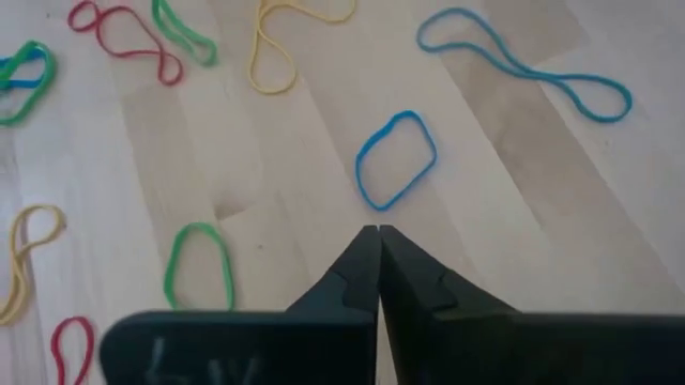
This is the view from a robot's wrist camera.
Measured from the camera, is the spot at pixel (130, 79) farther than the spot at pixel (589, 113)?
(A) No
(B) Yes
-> B
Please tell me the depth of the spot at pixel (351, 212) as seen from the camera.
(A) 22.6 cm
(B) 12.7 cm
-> A
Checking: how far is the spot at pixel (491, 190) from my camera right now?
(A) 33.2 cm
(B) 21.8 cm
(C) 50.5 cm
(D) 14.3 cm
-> B
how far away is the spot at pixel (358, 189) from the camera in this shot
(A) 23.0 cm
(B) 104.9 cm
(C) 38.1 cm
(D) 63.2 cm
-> A
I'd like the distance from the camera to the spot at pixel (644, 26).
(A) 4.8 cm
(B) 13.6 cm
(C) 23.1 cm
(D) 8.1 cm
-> C
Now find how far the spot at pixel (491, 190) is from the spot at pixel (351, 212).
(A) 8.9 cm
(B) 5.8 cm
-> A
